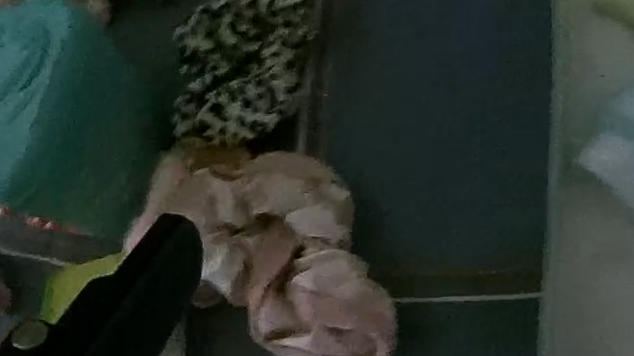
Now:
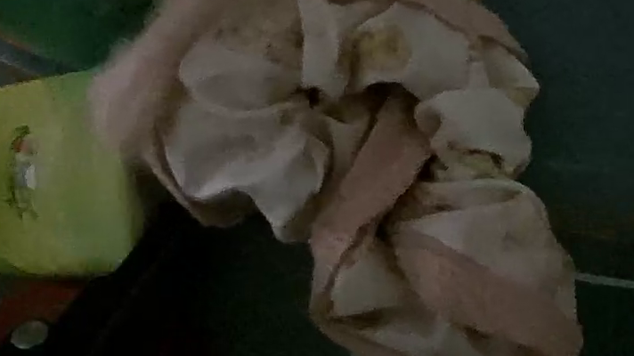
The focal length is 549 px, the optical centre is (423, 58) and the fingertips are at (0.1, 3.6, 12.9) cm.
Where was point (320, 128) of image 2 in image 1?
[237, 242]
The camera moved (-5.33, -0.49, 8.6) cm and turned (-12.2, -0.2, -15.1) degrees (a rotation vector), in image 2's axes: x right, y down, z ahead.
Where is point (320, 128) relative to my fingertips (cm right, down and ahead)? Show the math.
Match in image 1: (237, 242)
Lens distortion: too large to triangulate
Estimated depth: about 8.8 cm
Right of the camera = (x - centre x) * depth / focal length = (320 - 423) * 8.8 / 549 = -1.7 cm
Down from the camera = (y - centre y) * depth / focal length = (128 - 58) * 8.8 / 549 = 1.1 cm
Offset = (right, down, depth) - fingertips = (-1.7, 1.1, 8.8) - (0.1, 3.6, 12.9) = (-1.8, -2.5, -4.1) cm
Is that point where the fingertips would close? no
